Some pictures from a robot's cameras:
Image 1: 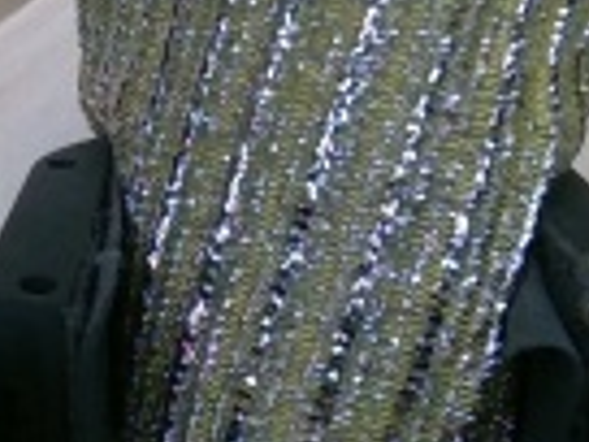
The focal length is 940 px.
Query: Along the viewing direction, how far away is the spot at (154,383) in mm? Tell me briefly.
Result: I'd estimate 84 millimeters.
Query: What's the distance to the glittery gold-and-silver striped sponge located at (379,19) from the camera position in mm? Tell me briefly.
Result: Looks like 78 millimeters.
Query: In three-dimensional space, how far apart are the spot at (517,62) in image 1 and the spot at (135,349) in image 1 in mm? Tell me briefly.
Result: It comes to 42 millimeters.
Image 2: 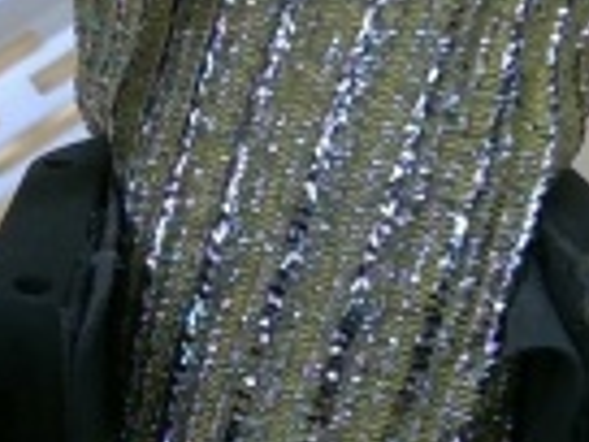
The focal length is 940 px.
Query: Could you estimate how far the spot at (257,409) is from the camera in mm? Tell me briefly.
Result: Roughly 83 millimeters.
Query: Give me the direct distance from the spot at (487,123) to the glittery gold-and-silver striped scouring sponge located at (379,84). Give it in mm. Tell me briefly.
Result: About 10 millimeters.
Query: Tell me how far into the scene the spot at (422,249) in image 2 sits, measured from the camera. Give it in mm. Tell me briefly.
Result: The camera is 82 millimeters from the spot at (422,249) in image 2.
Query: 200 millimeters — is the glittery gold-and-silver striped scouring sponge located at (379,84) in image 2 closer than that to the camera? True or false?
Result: true
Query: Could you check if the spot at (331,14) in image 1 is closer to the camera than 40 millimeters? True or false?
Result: false
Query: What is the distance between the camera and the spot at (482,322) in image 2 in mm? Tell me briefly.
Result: About 83 millimeters from the camera.
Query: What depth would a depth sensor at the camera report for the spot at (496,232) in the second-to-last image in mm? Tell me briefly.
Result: I'd say 83 millimeters.
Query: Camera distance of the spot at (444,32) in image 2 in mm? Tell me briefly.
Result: Around 80 millimeters.
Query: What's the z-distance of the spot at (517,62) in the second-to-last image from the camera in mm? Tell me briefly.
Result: 81 millimeters from the camera.
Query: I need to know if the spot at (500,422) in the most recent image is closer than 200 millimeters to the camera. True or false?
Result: true
